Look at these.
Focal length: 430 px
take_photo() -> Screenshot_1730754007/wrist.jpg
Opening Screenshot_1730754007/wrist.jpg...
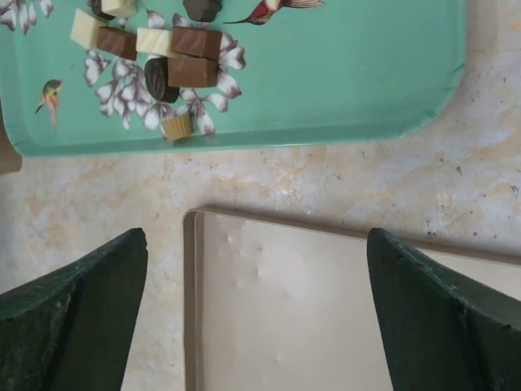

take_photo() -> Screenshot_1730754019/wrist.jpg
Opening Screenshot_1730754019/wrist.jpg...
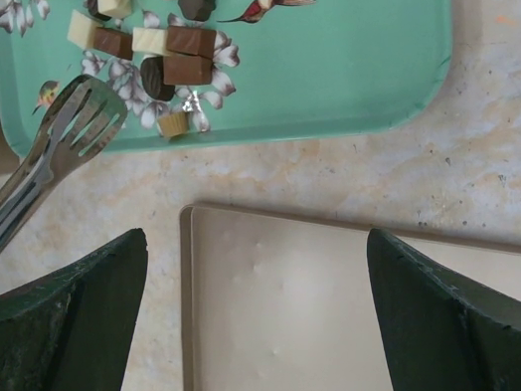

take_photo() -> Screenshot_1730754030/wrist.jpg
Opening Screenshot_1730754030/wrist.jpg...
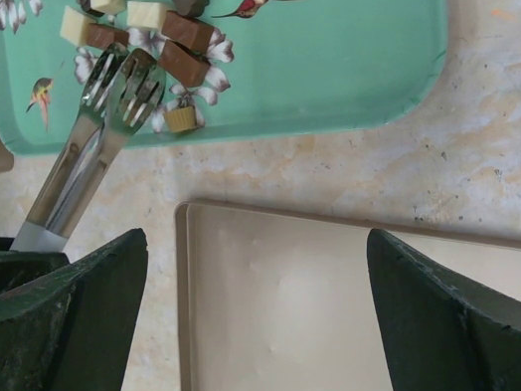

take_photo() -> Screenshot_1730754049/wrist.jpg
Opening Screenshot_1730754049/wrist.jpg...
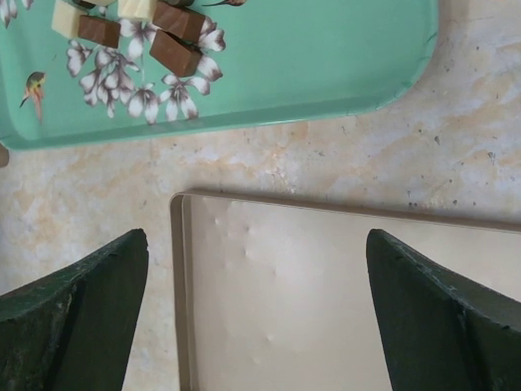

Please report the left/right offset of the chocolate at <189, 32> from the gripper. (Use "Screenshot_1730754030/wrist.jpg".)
5.2 centimeters left.
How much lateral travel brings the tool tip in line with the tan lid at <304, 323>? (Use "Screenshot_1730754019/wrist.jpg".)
3.0 centimeters right.
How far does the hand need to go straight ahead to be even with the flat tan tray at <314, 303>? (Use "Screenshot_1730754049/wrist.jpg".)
~4.6 centimeters.
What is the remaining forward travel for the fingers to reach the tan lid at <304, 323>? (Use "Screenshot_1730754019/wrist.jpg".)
~3.9 centimeters.
